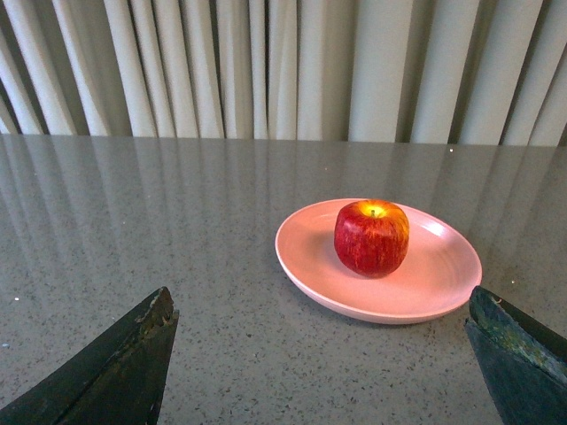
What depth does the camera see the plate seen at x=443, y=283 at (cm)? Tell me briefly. From where the picture was taken, the plate seen at x=443, y=283 is about 32.8 cm away.
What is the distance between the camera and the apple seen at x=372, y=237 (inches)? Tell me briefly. From the viewpoint of this photo, the apple seen at x=372, y=237 is 11.9 in away.
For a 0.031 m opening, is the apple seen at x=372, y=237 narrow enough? No.
